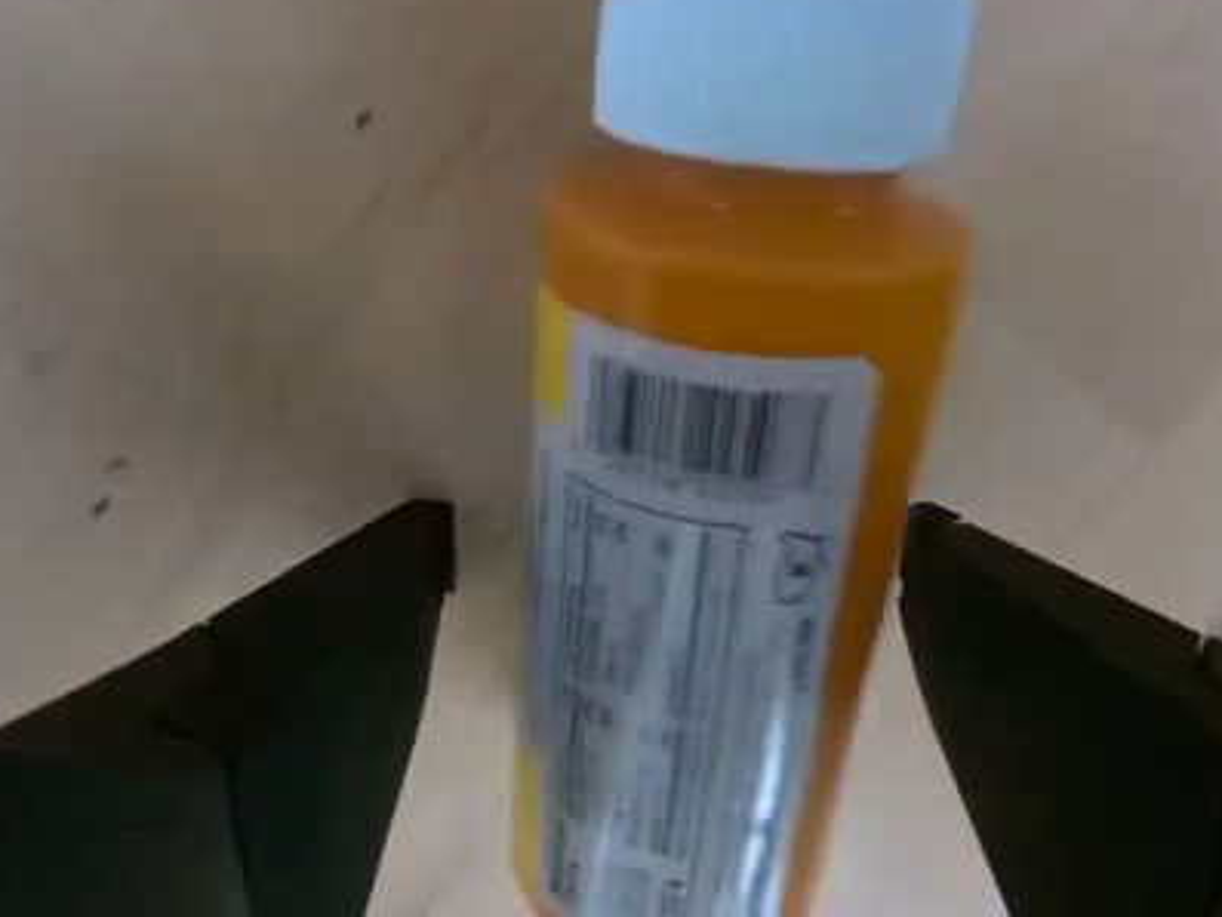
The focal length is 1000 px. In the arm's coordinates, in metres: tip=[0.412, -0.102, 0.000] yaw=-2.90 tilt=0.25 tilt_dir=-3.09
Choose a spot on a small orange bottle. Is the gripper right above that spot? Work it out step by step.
Small orange bottle: pixel (734, 453)
Where the gripper would land: (664, 548)
Offset right in the image: about -0.003 m
Offset up in the image: about 0.024 m
Image right, in the arm's axes = (cos(yaw), sin(yaw)) = (cos(-2.90), sin(-2.90)) = (-0.971, -0.239)
Image up, in the arm's axes = (-sin(yaw), cos(yaw)) = (0.239, -0.971)
Move = offset right * image right + offset up * image up = -0.003 * (-0.971, -0.239) + 0.024 * (0.239, -0.971) = (0.009, -0.023) m
Target = tip + move = (0.412, -0.102) + (0.009, -0.023) = (0.421, -0.125) m
Distance to move = sqrt(0.009^2 + (-0.023)^2) = 0.025 m
Lined up (within 0.02 m)? 0.025 >= 0.02, so no
